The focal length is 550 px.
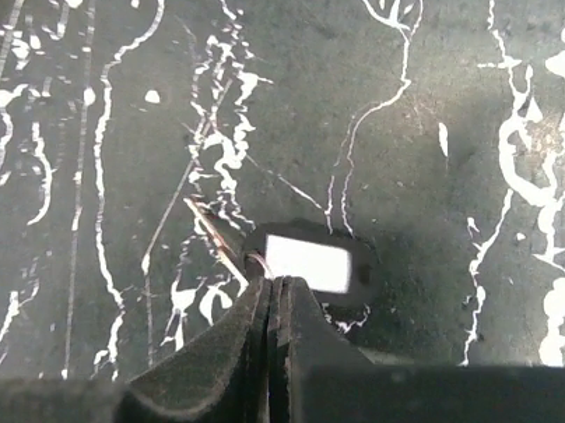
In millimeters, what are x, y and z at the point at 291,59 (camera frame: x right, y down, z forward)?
(3, -50, 182)

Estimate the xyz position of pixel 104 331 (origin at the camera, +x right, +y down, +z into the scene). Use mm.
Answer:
(-70, 47, 217)

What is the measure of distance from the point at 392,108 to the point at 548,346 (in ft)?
0.291

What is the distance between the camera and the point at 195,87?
0.635ft

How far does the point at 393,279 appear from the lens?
0.179 metres

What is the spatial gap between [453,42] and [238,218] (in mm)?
91

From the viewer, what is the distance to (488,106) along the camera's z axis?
6.45 inches

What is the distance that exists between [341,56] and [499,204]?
68 millimetres

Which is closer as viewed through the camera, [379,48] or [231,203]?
[379,48]

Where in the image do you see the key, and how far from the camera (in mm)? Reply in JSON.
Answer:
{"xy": [304, 261], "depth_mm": 183}

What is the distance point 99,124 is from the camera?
0.680 feet

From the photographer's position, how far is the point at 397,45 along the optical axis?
17.1 centimetres

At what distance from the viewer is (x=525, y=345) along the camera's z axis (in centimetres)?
16.8

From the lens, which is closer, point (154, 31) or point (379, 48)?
point (379, 48)

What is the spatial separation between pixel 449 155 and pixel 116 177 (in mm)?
120

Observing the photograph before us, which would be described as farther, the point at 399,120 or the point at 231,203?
the point at 231,203

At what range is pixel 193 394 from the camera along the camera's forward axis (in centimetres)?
7.0

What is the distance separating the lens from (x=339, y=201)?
0.596 feet
